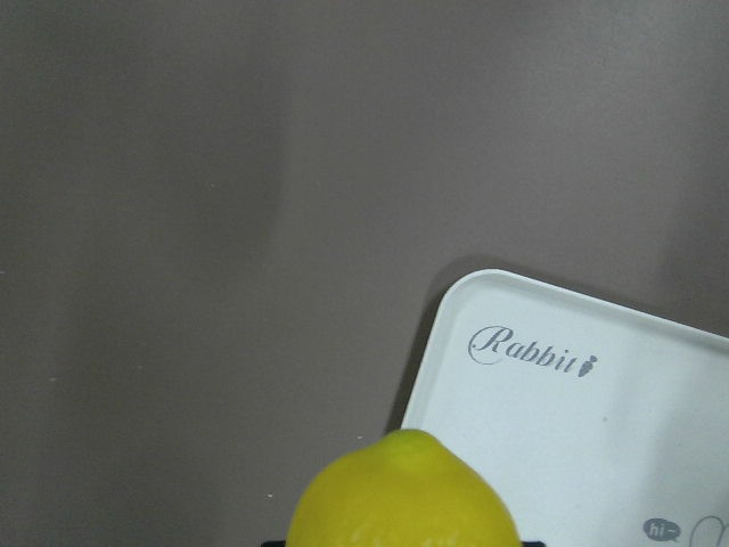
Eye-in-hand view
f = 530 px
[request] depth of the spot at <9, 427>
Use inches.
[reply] Approx. 13.0 inches.
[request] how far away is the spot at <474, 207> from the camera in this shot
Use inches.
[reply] Approx. 13.5 inches.
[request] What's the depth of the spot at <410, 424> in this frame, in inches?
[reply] Approx. 13.6 inches.
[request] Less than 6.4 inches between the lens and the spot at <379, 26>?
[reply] No.
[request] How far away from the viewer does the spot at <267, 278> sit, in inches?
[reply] Approx. 13.3 inches.
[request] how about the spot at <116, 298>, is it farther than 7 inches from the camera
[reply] Yes.
